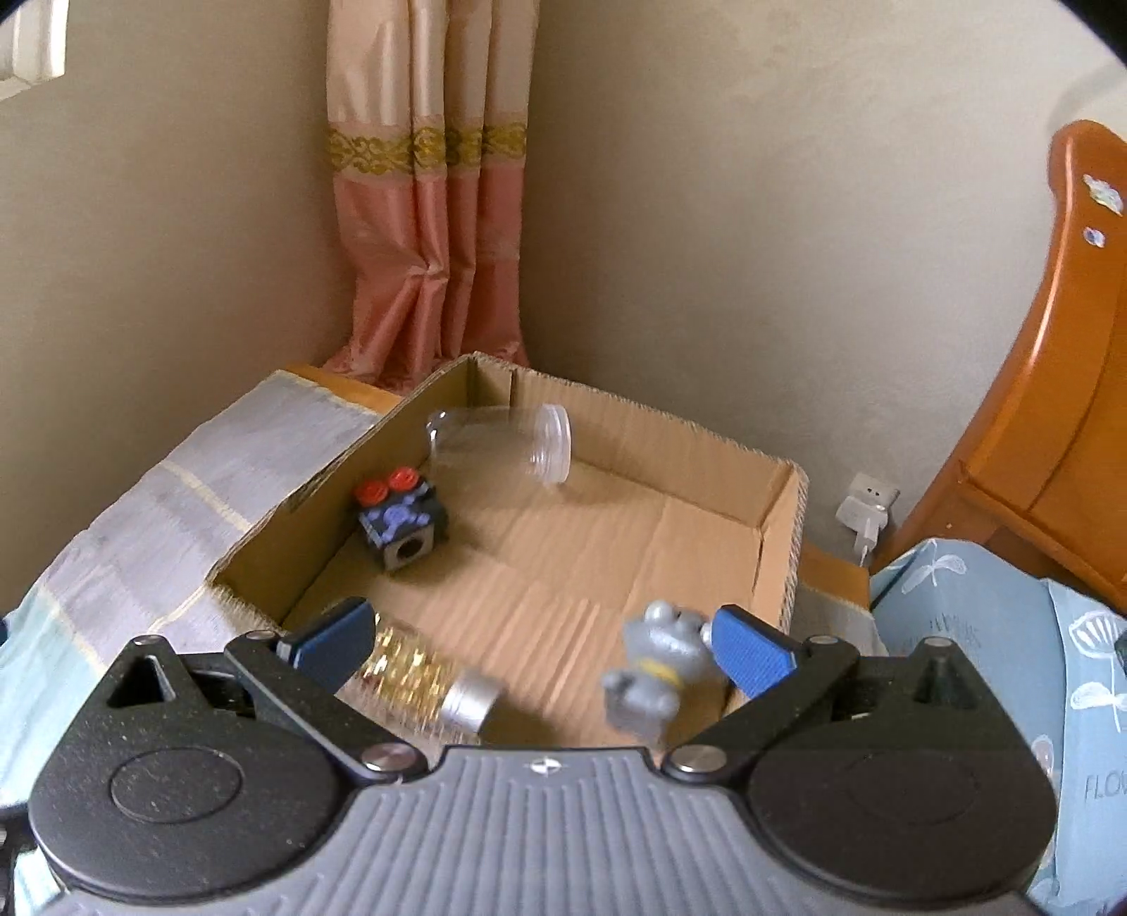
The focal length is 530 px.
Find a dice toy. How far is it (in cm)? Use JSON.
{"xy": [402, 522], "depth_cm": 28.8}
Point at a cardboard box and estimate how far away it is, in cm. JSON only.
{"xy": [786, 536], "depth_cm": 28.9}
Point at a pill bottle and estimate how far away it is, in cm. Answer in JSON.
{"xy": [423, 681], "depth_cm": 22.8}
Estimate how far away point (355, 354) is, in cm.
70.6
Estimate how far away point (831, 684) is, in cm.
7.1
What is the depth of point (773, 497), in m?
0.343
